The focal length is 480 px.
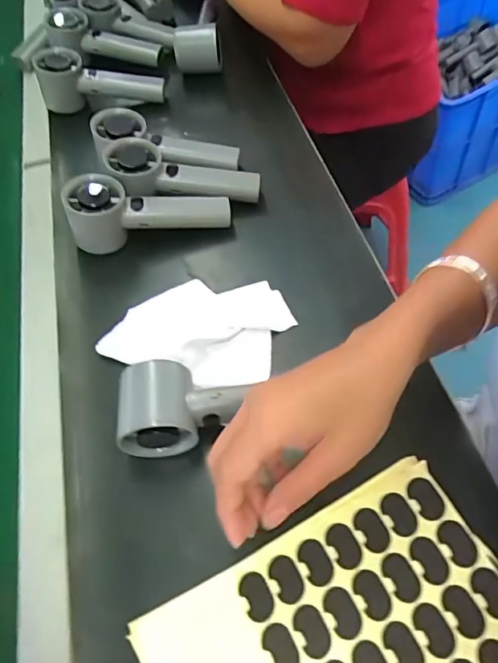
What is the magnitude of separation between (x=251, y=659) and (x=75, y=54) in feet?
2.16

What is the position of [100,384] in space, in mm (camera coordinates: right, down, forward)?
(-124, 45, 401)

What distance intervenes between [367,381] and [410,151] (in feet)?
2.21

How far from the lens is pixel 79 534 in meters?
0.35

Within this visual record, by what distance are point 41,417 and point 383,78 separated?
67.9cm

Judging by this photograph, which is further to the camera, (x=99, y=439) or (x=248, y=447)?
(x=99, y=439)

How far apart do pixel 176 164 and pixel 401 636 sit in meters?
0.45

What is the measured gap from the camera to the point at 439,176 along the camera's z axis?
140.7 cm

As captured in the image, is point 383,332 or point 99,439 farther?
point 99,439

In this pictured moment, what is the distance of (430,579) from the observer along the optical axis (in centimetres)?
31.0

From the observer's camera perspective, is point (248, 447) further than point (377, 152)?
No

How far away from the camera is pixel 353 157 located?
30.74 inches

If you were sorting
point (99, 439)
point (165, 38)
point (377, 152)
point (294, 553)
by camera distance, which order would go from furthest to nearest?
point (377, 152)
point (165, 38)
point (99, 439)
point (294, 553)

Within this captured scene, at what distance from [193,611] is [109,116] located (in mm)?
465

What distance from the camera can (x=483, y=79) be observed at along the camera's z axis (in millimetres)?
1638

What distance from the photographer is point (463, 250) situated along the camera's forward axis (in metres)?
0.36

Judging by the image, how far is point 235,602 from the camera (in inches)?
12.18

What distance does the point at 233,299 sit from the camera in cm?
43.9

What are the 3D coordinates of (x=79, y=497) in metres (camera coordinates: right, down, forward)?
(-0.126, 0.123, 0.358)

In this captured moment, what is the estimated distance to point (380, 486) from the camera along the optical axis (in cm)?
34.2

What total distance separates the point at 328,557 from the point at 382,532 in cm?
4.1

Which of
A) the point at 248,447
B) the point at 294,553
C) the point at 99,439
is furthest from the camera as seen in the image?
the point at 99,439

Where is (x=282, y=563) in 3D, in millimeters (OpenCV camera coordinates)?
(22, 155, 321)
